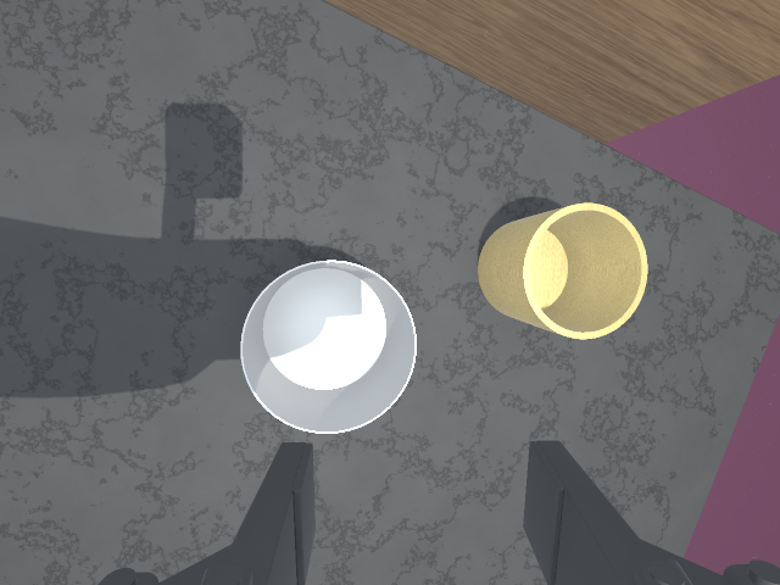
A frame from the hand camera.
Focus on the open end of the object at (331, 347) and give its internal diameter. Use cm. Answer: 11.6
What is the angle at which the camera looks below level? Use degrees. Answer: 79
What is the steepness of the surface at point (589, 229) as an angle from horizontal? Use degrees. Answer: 88
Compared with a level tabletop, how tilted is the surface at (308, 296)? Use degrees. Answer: 0
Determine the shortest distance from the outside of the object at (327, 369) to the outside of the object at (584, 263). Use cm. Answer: 8.2
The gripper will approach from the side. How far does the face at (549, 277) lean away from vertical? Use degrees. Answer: 90
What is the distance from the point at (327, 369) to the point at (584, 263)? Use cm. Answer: 24.4
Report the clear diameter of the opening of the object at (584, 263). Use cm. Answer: 8.9
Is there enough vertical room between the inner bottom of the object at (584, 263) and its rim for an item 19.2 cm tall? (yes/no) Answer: No
